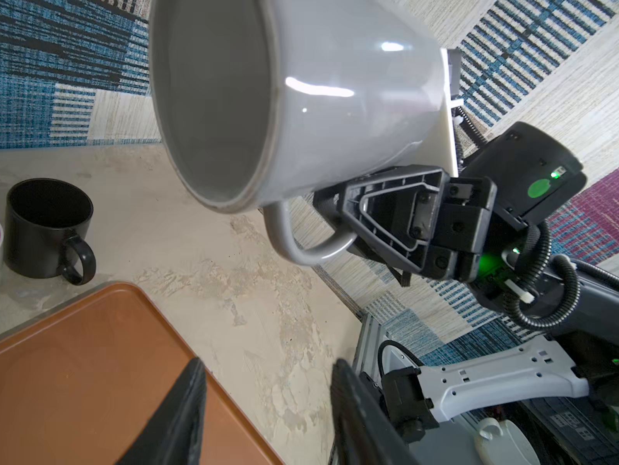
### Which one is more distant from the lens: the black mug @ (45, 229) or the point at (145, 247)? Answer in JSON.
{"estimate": "point at (145, 247)"}

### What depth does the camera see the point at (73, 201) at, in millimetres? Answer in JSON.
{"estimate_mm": 317}

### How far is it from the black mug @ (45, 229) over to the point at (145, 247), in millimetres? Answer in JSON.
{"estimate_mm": 180}

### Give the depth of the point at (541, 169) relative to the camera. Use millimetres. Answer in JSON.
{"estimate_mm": 216}

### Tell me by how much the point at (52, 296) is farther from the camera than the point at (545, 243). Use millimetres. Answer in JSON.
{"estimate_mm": 46}

